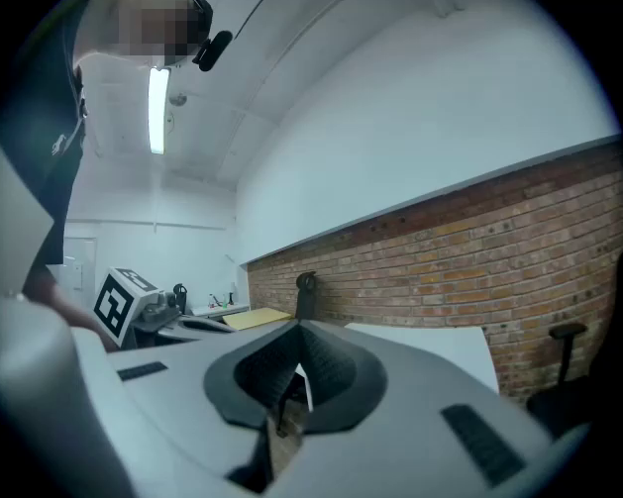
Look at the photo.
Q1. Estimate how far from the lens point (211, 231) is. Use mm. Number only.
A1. 2123

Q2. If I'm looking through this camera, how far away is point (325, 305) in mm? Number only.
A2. 1152

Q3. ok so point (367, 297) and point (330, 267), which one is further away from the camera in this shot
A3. point (330, 267)

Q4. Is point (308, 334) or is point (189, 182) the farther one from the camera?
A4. point (189, 182)

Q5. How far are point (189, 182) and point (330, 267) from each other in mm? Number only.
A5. 2642

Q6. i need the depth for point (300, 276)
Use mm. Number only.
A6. 1201

